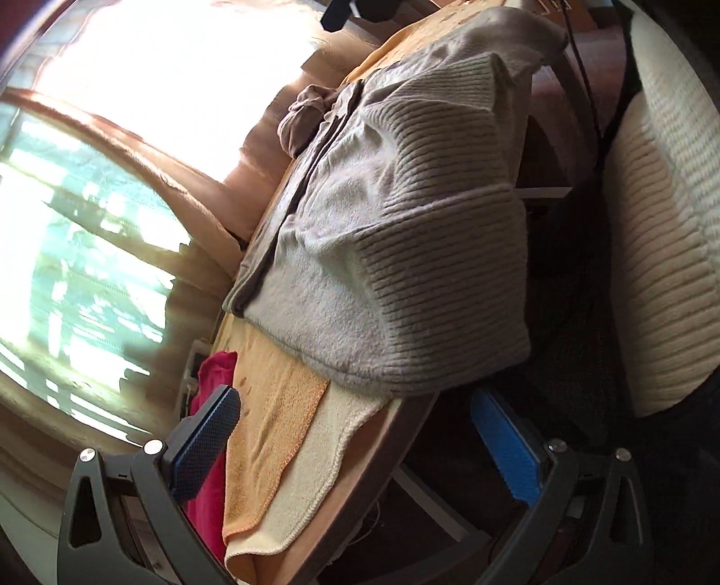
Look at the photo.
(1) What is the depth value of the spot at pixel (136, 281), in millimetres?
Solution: around 571 millimetres
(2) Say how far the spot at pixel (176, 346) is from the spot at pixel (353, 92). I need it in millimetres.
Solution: around 734 millimetres
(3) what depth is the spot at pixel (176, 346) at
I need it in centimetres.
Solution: around 64.4 centimetres
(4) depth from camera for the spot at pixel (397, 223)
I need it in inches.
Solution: around 3.9 inches
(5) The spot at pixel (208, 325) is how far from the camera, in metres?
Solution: around 0.691 metres
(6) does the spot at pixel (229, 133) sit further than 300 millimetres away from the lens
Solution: yes
